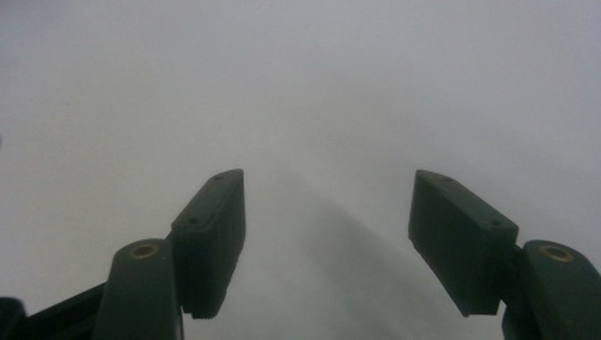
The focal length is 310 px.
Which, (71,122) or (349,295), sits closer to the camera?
(349,295)

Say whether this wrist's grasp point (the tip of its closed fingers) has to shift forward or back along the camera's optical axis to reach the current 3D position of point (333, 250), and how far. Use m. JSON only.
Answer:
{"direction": "forward", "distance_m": 0.021}

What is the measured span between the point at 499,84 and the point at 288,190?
0.129m

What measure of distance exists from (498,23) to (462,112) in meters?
0.073

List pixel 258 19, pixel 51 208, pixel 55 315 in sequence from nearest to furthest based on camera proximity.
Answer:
1. pixel 55 315
2. pixel 51 208
3. pixel 258 19

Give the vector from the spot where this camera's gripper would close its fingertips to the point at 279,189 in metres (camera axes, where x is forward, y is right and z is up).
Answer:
(0.034, -0.018, 0.000)

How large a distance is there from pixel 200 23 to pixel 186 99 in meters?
0.061

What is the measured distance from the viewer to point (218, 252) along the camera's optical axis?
0.240 ft

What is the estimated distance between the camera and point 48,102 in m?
0.173

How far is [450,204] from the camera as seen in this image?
7.9 centimetres

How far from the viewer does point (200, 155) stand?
0.155m

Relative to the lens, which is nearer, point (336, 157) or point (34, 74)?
point (336, 157)

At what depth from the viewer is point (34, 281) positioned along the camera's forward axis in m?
0.132

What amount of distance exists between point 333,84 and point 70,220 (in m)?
0.148

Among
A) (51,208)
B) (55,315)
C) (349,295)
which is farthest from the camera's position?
(51,208)

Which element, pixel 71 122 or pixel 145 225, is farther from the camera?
pixel 71 122

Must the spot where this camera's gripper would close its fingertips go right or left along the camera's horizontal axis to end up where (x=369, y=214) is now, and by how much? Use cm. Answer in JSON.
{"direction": "right", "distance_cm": 2.3}

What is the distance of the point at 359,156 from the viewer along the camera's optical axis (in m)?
0.152

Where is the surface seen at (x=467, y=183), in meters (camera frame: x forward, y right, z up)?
(0.143, 0.079, -0.006)

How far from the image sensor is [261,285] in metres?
0.128

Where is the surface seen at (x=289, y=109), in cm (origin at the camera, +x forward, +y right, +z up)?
(16.5, -0.5, 3.3)

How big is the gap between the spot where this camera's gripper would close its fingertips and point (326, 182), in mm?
34

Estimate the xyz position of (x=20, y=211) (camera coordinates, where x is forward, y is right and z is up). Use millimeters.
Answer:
(145, -133, -19)

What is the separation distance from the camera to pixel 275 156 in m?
0.153

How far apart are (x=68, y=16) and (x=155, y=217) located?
16.3cm

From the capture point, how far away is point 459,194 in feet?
0.268

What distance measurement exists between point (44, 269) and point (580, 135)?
0.258 metres
